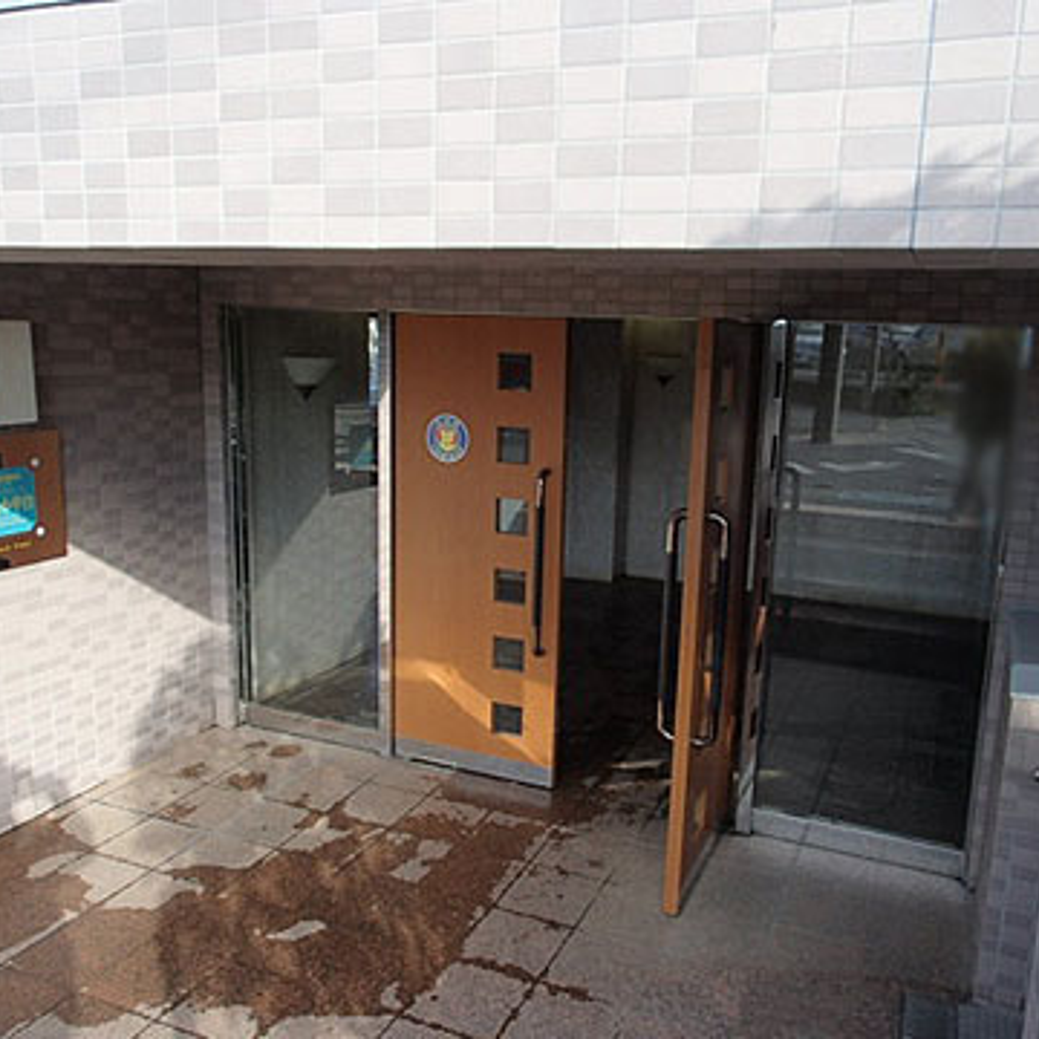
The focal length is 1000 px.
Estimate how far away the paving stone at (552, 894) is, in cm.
353.6
